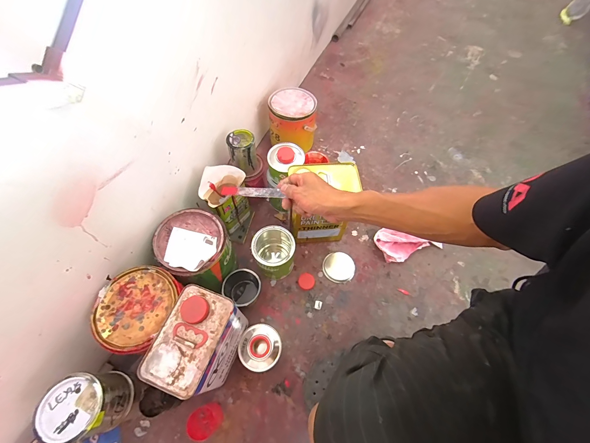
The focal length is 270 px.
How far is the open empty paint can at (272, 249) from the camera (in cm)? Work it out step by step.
Edge pixels: (273, 225), (274, 280)
Actual span ≈ 14.9 cm
Span in the image = √((274 − 273)² + (280 − 225)²) = 55 px
Depth = focal length × actual span ÷ span in the image = 270 × 14.9 ÷ 55 = 73.1 cm
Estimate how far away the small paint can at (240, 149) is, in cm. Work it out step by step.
Edge pixels: (241, 129), (247, 176)
Actual span ≈ 13.1 cm
Span in the image = √((247 − 241)² + (176 − 129)²) = 47 px
Depth = focal length × actual span ÷ span in the image = 270 × 13.1 ÷ 47 = 75.3 cm
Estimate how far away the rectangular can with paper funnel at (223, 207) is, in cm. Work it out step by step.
Edge pixels: (220, 165), (237, 243)
Actual span ≈ 22.3 cm
Span in the image = √((237 − 220)² + (243 − 165)²) = 80 px
Depth = focal length × actual span ÷ span in the image = 270 × 22.3 ÷ 80 = 75.3 cm
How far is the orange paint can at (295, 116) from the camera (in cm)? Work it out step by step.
Edge pixels: (305, 89), (305, 152)
Actual span ≈ 21.8 cm
Span in the image = 152 − 89 = 63 px
Depth = focal length × actual span ÷ span in the image = 270 × 21.8 ÷ 63 = 93.4 cm
